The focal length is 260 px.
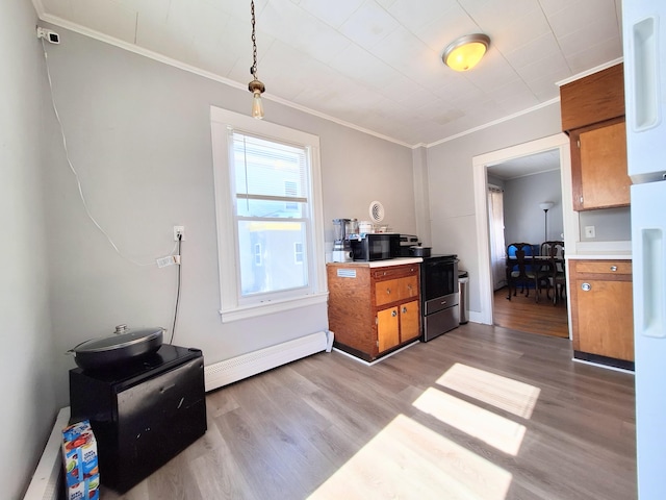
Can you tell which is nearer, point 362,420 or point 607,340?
point 362,420

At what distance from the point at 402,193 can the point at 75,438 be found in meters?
3.84

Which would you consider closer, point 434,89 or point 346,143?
point 434,89

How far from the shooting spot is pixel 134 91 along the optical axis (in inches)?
73.7

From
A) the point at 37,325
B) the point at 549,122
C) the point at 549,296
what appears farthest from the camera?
the point at 549,296

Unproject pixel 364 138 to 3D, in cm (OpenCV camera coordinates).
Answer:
(41, -144, 337)

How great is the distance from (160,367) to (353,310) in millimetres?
1673

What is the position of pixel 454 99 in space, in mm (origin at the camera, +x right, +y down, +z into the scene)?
(1275, -1581, 2760)

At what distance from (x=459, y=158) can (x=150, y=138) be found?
359 centimetres

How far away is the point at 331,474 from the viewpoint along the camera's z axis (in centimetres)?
130

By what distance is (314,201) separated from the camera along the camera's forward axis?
9.13 feet

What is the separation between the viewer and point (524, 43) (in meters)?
2.00

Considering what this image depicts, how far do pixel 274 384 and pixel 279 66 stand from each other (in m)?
2.59

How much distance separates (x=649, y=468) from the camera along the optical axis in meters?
0.61

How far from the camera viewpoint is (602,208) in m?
2.46

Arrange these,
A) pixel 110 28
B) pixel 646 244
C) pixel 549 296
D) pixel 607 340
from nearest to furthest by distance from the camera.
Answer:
pixel 646 244, pixel 110 28, pixel 607 340, pixel 549 296

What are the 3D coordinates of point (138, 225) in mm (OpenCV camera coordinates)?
(-1368, -172, 1851)

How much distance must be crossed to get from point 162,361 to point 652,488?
6.21 ft

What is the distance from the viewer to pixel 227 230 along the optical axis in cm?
222

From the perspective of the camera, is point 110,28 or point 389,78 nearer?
point 110,28

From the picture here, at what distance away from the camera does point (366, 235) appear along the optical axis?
269cm

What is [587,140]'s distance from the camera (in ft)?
7.79

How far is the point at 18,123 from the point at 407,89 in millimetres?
2718
